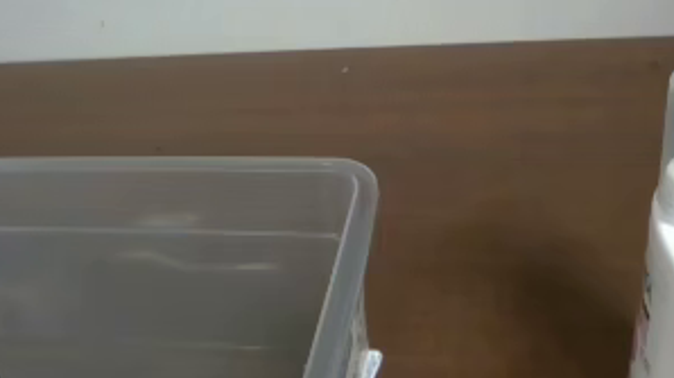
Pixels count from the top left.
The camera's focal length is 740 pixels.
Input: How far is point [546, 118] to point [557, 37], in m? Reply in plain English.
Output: 0.137 metres or so.
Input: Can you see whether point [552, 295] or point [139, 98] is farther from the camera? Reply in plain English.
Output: Point [139, 98] is the more distant one.
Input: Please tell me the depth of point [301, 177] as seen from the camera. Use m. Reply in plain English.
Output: Roughly 0.282 metres from the viewpoint.
